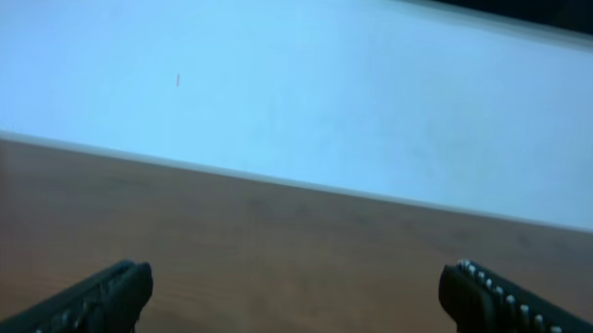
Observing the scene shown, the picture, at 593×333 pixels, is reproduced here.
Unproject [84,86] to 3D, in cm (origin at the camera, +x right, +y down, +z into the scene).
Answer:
(-38.1, -14.3, 56.7)

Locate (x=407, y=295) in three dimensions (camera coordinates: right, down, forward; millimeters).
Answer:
(146, 170, 410)

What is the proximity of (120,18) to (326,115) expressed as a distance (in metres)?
0.386

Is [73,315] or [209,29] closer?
[73,315]

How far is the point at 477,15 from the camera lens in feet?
1.752

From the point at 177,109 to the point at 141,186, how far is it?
156 millimetres

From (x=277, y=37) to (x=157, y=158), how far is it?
32.7cm

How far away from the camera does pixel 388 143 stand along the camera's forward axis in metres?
0.621

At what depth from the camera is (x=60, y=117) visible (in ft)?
1.928

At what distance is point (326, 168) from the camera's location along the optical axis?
63.7cm

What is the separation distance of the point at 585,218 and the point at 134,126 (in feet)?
3.313

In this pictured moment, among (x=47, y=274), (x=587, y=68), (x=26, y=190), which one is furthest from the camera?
(x=587, y=68)

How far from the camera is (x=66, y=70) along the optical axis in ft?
1.821

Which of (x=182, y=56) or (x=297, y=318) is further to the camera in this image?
(x=182, y=56)

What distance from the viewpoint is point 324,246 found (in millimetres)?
476

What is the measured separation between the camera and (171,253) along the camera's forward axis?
398 millimetres

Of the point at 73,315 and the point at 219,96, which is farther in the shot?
the point at 219,96

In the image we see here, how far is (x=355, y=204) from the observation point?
2.042 ft

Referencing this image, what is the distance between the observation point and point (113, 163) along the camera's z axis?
583 millimetres

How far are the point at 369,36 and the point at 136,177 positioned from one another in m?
0.474

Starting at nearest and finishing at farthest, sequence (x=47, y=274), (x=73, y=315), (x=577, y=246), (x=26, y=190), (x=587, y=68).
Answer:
(x=73, y=315)
(x=47, y=274)
(x=26, y=190)
(x=587, y=68)
(x=577, y=246)

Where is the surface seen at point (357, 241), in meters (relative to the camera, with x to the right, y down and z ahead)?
(0.098, 0.120, 0.504)

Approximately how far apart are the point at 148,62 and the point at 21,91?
0.798 feet
